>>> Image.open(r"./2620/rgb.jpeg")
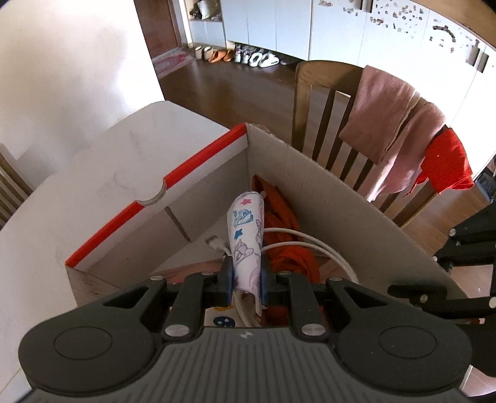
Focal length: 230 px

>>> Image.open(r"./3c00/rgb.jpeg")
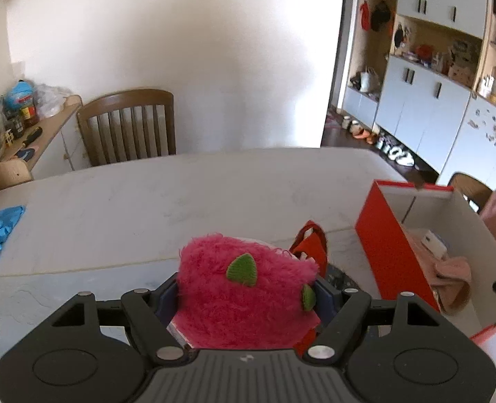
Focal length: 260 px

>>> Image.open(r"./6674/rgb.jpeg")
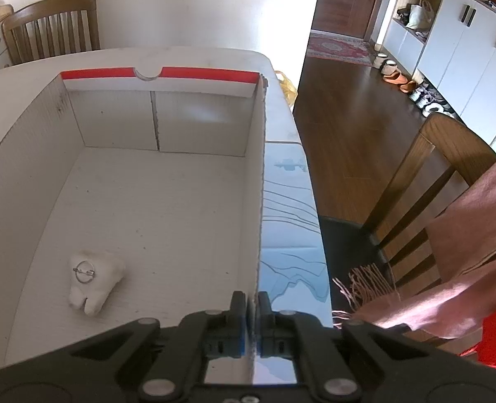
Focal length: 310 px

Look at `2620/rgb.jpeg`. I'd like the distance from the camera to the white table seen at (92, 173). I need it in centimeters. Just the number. 33.4
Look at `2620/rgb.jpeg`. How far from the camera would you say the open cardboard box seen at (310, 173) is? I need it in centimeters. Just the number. 16.7
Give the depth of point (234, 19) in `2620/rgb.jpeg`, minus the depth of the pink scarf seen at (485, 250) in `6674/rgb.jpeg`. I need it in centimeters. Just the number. 131.6
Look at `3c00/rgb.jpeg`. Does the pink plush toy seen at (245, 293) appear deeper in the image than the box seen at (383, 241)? no
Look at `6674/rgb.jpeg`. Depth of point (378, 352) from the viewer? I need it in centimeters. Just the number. 6.4
